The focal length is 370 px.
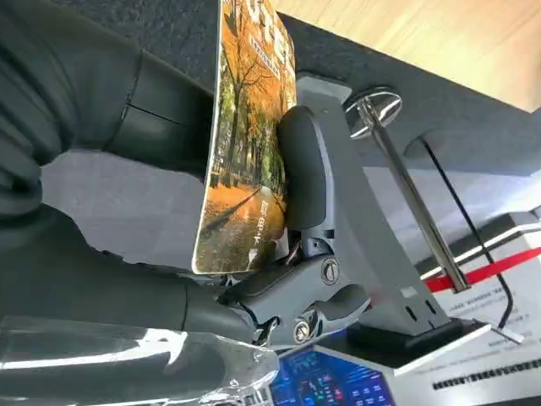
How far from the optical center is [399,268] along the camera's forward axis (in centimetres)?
116.0

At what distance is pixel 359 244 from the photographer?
1139 millimetres

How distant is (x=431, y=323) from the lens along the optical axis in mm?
1089

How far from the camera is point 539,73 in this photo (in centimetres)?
44.4

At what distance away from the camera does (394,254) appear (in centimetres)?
118.6

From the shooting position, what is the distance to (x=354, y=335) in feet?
3.756
